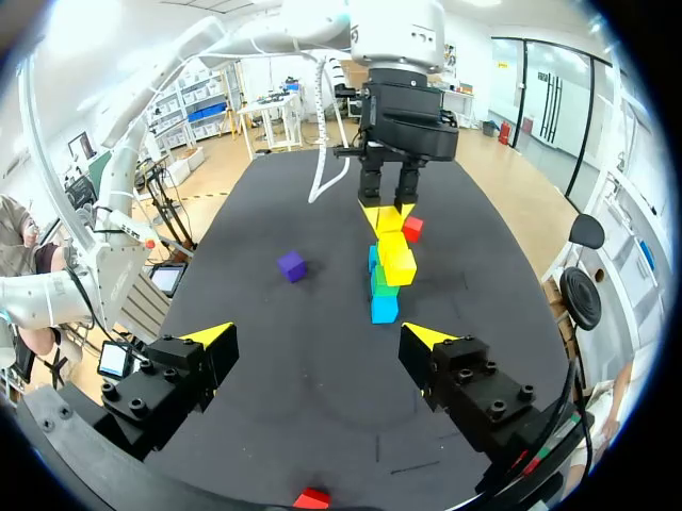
The straight-line distance between point [229, 106] and the purple cube at [292, 264] is 4.33 meters.
Measured in 3D, the distance from point [303, 307] to point [295, 148] is 2.78 meters.
Out of point [172, 163] and point [442, 250], the one further from the camera is point [172, 163].
Seen from the camera, the purple cube at [292, 264] lies at a depth of 0.33 meters.
The distance between the camera and point [295, 148] comes out to 2.71 meters.
As far as I can tell, point [268, 129] is 2.52 meters from the camera.
The direct distance between point [172, 163] and point [484, 114] works out to 5.81 meters.
Along the camera's viewing axis, point [303, 307] is 0.31 meters out.
